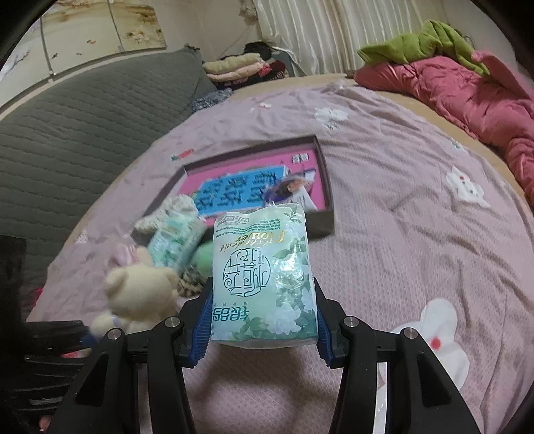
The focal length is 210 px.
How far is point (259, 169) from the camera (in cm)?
37.0
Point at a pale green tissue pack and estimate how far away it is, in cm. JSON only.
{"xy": [264, 277], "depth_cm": 9.6}
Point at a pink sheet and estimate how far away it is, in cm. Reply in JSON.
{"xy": [401, 234], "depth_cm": 19.7}
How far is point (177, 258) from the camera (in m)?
0.197
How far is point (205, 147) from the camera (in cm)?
50.7
